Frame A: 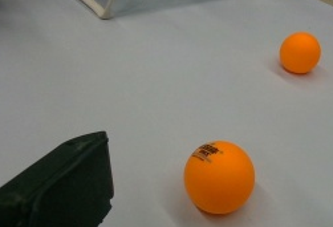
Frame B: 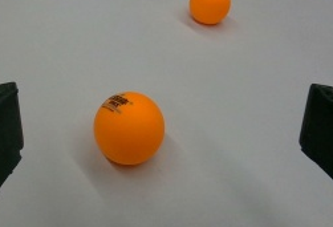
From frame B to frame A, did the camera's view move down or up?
Up
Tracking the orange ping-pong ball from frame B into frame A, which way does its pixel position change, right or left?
Right
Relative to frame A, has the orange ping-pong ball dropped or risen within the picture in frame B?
Risen
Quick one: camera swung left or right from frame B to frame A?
Left
